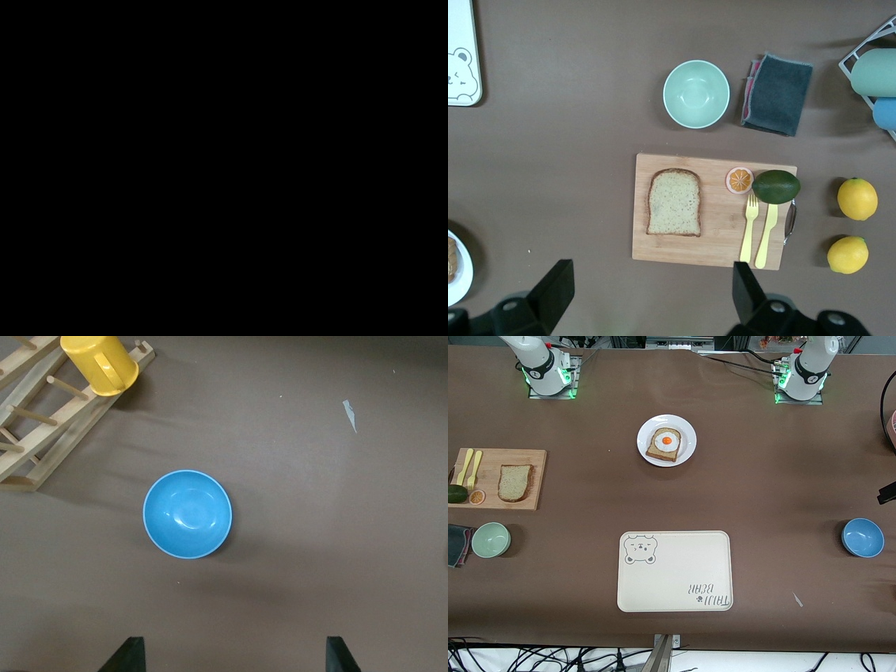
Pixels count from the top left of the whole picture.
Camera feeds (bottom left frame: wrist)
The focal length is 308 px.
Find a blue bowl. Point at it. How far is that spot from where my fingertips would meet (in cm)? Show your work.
Where the fingertips would meet: pixel (236, 643), depth ~ 16.4 cm
Blue bowl: pixel (186, 514), depth ~ 50.2 cm
Forward = object depth - fingertip depth = 50.2 - 16.4 = 33.8 cm
Right of the fingertips ~ -10.2 cm
Down from the fingertips ~ -8.4 cm
Total distance = sqrt(forward**2 + right**2 + down**2) = sqrt(33.8**2 + (-10.2)**2 + (-8.4)**2) = 36.3 cm
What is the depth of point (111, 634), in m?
0.542
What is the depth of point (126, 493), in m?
0.513
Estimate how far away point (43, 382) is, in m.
0.487
